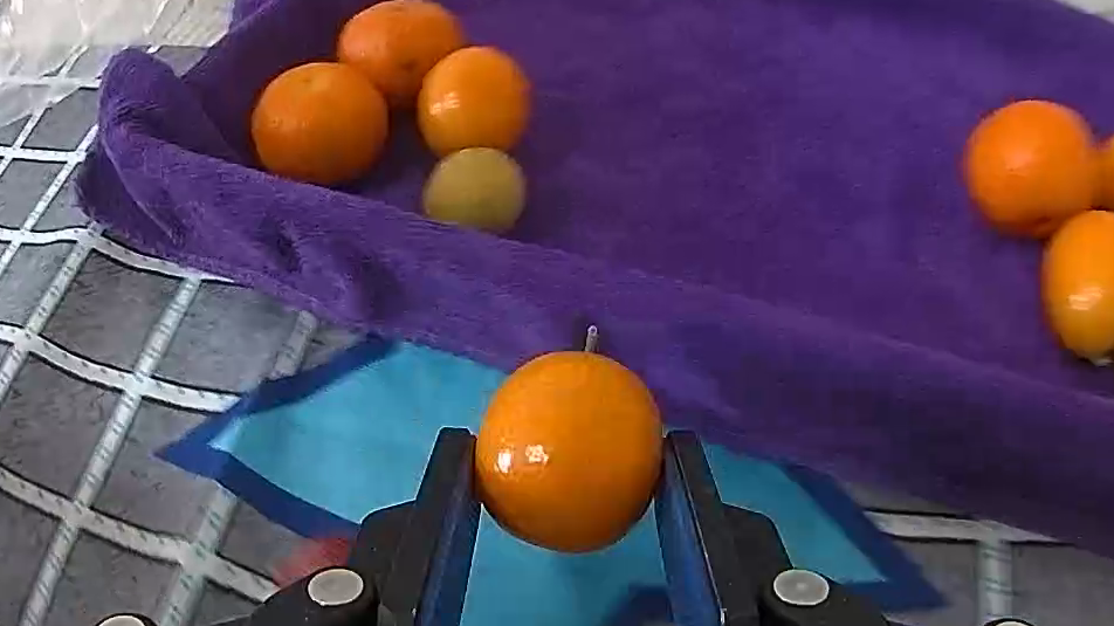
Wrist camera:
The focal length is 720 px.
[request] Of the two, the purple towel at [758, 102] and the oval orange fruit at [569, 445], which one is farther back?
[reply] The purple towel
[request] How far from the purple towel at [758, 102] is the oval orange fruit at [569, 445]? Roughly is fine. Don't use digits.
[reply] Sixteen centimetres
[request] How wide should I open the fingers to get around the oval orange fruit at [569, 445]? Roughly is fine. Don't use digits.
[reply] Three centimetres
